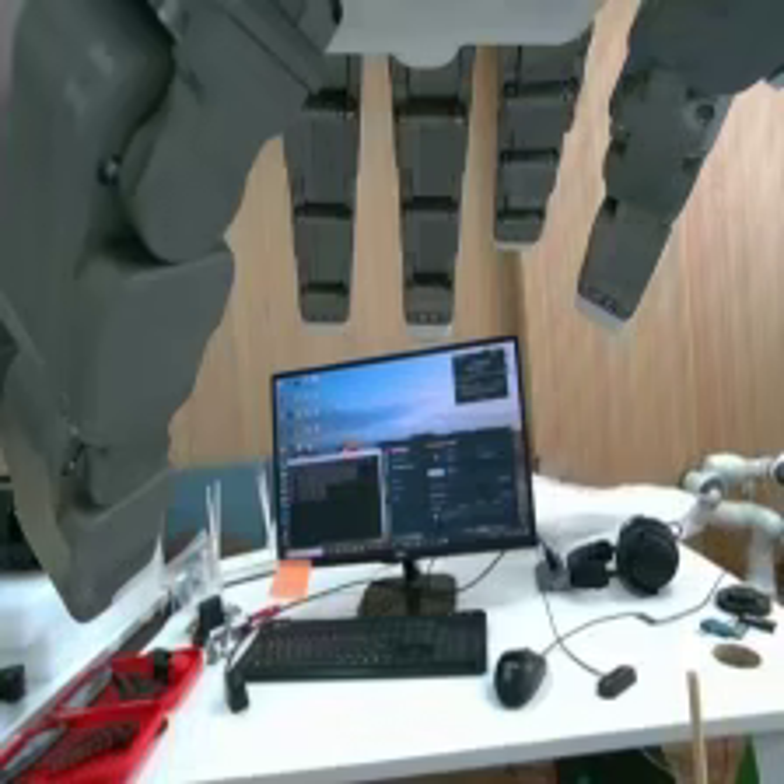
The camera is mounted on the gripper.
> After applying np.flipud to the image, which would appear lower, the mouse or the monitor?
The monitor.
> In a Cartesian frame with y pointing up over the image, would subtracting the y of the mouse from the y of the monitor give a negative or positive number?
Positive.
> Should someone behind the camera, looking the same way, grab the mouse with their right or left hand if they want to reach across their body?
Left.
